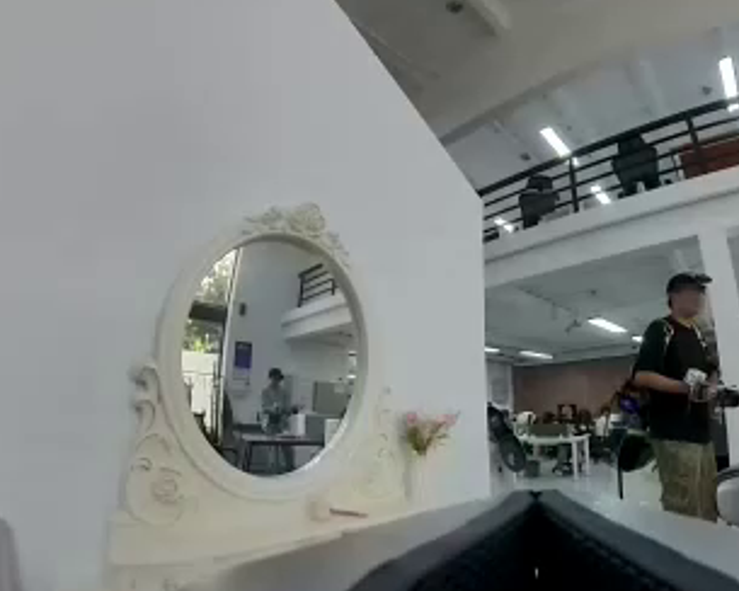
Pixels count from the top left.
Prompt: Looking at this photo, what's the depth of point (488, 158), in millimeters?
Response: I'd estimate 5573 mm.

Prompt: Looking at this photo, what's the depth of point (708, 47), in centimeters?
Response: Roughly 273.2 cm from the viewpoint.

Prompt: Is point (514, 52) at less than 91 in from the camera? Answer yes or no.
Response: no

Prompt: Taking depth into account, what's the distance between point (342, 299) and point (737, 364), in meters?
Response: Somewhere around 2.608 m.

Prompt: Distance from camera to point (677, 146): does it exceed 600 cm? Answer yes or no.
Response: no

